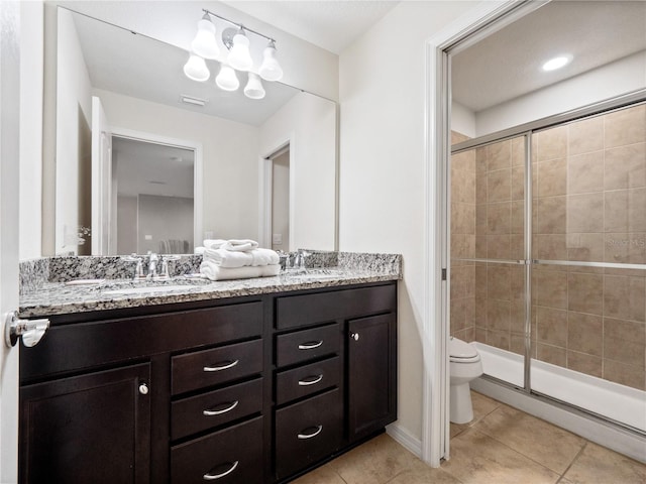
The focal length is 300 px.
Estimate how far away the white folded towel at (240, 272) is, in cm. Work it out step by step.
Opposite edges: (200, 270), (279, 273)
Actual size ≈ 37.1 cm
Size in the image = √((279 - 200)² + (273 - 270)²) = 79 px
Depth = focal length · actual size / size in the image = 300 · 37.1 / 79 = 140.9 cm
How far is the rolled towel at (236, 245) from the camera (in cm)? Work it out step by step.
Opposite edges: (220, 245), (258, 245)
Actual size ≈ 18.5 cm
Size in the image = 258 - 220 = 38 px
Depth = focal length · actual size / size in the image = 300 · 18.5 / 38 = 146.1 cm
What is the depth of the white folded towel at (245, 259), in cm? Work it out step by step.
Opposite edges: (202, 259), (279, 257)
Actual size ≈ 36.1 cm
Size in the image = √((279 - 202)² + (259 - 257)²) = 77 px
Depth = focal length · actual size / size in the image = 300 · 36.1 / 77 = 140.6 cm
